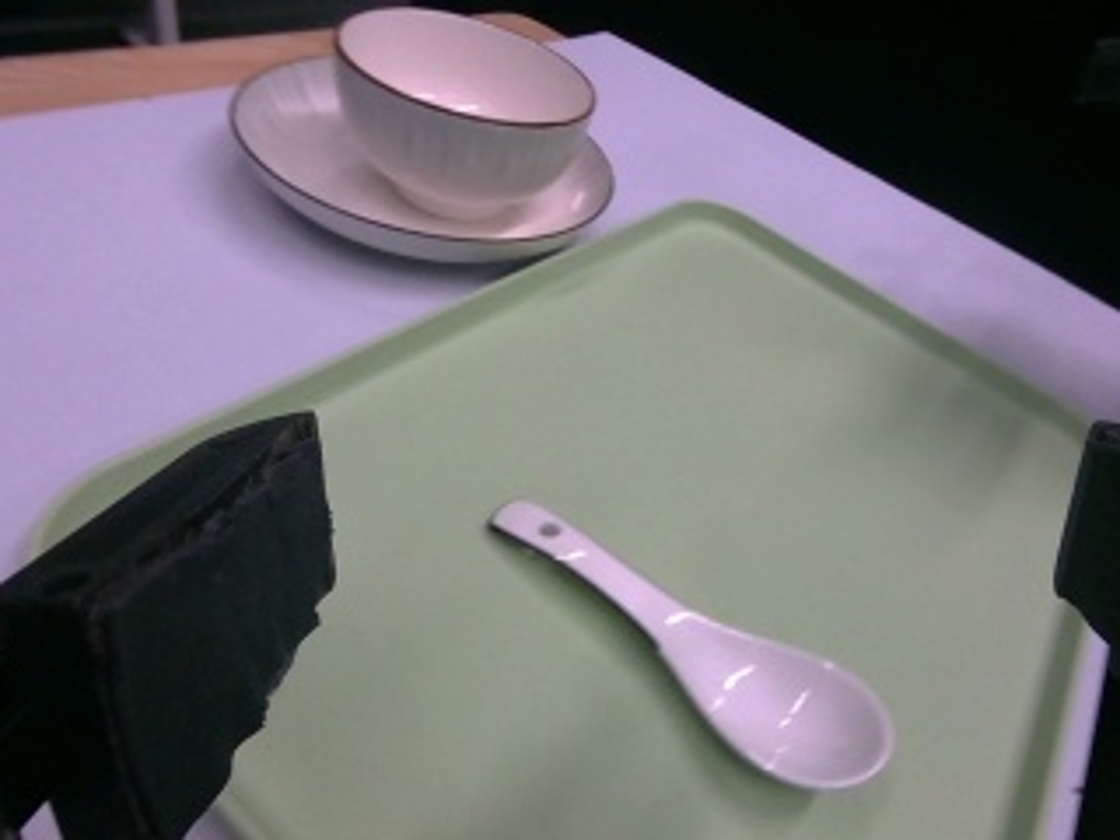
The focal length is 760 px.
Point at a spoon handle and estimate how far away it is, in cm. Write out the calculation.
Pixel: (526, 523)
Endpoints: (504, 507), (669, 619)
Apparent size = sqrt((669 - 504)^2 + (619 - 507)^2) = 199 px
True size: about 6.5 cm
Depth = focal length * true size / apparent size = 760 * 6.5 / 199 = 24.8 cm
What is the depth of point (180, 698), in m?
0.062
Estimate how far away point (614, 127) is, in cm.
51.6
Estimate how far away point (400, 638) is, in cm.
21.3
